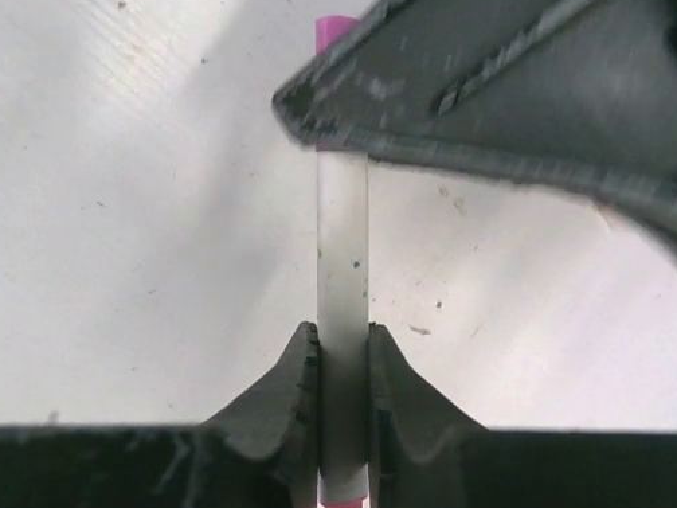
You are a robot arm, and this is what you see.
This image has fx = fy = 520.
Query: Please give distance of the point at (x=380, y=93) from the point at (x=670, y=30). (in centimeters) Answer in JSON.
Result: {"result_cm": 5.3}
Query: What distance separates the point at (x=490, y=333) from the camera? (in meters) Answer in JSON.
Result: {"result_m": 0.297}
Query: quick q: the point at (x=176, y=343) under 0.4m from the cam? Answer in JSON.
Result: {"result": true}
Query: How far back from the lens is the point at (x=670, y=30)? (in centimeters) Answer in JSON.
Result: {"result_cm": 9.1}
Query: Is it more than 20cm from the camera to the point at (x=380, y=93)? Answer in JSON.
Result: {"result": false}
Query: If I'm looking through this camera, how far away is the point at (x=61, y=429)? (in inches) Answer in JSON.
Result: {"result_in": 1.4}
